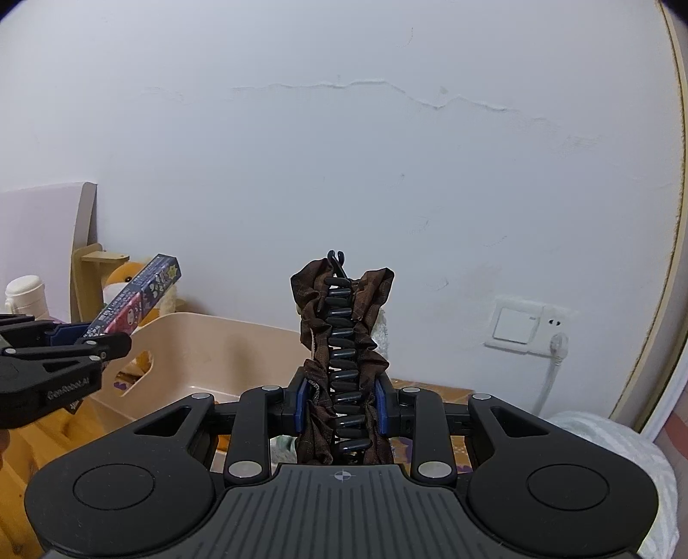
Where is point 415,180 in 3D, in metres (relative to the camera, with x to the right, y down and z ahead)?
(0.105, -0.175, 0.429)

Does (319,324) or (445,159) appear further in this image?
(445,159)

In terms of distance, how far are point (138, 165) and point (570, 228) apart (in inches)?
30.00

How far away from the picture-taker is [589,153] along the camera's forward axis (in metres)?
0.36

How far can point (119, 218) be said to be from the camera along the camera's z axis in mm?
514

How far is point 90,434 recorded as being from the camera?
0.951 feet

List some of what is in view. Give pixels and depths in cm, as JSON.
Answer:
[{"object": "bin", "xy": [224, 348], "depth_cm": 40.5}, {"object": "brown fabric hair clip", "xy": [342, 336], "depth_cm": 13.5}]

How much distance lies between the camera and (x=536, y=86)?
1.124 feet

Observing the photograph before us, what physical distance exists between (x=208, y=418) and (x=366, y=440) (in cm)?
5.6

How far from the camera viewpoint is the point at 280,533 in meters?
0.04

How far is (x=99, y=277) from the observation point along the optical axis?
52.7 centimetres

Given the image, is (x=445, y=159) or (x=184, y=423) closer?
(x=184, y=423)

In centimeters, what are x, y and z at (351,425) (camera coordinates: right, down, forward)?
(0.3, 4.4, 11.0)

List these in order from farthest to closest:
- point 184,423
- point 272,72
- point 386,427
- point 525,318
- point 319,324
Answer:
point 525,318
point 272,72
point 319,324
point 386,427
point 184,423

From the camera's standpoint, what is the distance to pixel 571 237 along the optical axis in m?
0.41

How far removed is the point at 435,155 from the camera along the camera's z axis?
0.41 metres

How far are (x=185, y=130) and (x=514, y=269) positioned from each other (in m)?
0.59

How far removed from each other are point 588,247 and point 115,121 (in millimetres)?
906
